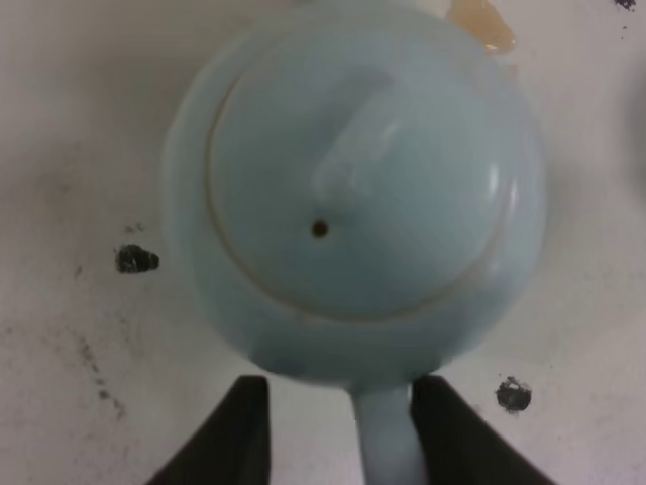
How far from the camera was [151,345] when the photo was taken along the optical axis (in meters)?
0.171

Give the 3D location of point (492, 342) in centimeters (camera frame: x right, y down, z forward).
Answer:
(4.8, 2.9, 17.5)

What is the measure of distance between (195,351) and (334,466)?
5.1cm

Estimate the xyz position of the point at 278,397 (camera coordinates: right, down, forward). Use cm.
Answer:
(-1.2, 4.4, 17.3)

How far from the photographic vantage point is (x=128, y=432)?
17.1 centimetres

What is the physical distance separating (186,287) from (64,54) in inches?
2.82

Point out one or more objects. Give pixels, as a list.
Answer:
- blue porcelain teapot (353, 201)

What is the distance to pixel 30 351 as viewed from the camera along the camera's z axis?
0.558ft

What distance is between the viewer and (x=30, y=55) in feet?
0.553

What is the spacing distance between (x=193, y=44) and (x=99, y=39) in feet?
0.083

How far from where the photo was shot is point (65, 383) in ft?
0.560

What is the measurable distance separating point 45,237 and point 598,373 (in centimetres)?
15.9

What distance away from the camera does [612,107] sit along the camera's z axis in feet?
0.574

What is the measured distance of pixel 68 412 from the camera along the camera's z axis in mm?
171

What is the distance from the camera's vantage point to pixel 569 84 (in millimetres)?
174
